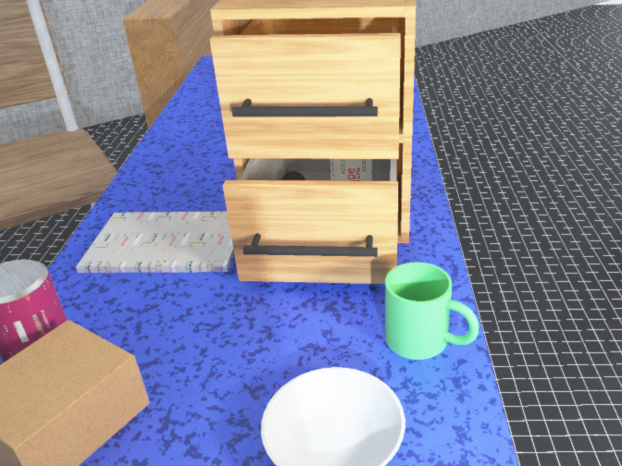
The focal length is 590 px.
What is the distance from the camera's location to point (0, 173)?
56.86 inches

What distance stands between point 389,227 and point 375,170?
1.030ft

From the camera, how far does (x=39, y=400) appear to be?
54.0 cm

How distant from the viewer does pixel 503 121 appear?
8.701 ft

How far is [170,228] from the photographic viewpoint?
2.896 ft

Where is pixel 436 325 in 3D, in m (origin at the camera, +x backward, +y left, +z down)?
(-0.616, -0.134, 0.099)

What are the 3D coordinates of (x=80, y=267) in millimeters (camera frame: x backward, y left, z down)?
(-817, 310, 47)

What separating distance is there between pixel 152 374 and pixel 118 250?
25.2 centimetres

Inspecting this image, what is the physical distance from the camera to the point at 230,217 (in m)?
0.707

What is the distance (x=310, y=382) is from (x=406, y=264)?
0.168m

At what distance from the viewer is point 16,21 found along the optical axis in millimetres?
1469

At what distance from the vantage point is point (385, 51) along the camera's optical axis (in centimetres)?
61.1

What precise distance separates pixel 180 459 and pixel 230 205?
283 millimetres

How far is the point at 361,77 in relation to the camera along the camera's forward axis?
2.065ft

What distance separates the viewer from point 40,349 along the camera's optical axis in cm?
59.6

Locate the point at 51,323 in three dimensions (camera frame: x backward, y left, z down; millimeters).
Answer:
(-646, 276, 96)

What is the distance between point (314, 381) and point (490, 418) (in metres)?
0.178

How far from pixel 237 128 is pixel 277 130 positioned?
46 millimetres
